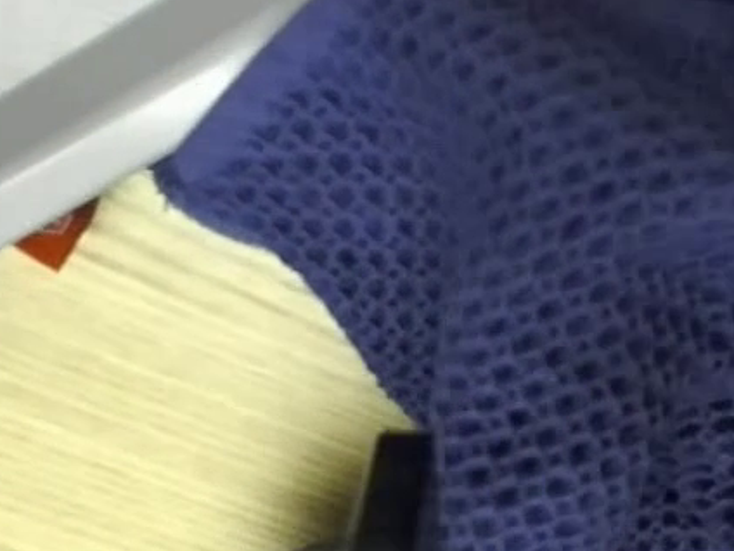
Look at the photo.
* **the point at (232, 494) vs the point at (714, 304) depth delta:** 0.08 meters
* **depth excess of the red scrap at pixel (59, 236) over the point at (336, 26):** 0.04 meters
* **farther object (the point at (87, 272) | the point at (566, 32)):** the point at (87, 272)
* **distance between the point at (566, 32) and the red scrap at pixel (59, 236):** 0.11 meters
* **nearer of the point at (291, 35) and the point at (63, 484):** the point at (291, 35)
